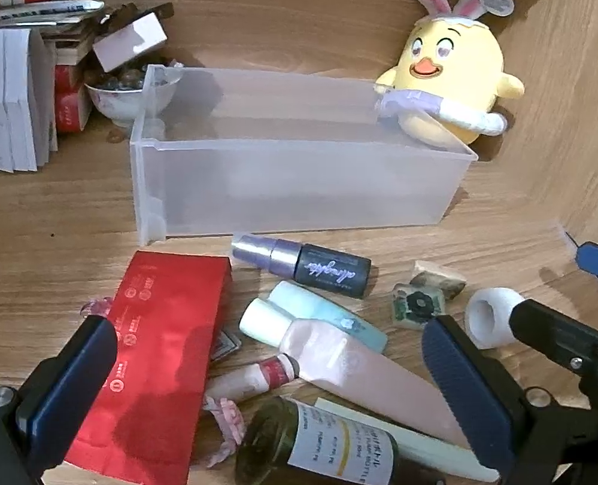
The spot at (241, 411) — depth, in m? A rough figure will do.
0.16
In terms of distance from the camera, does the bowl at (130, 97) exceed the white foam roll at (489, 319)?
yes
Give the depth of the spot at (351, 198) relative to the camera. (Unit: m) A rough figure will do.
0.27
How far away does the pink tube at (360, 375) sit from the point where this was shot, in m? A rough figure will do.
0.18
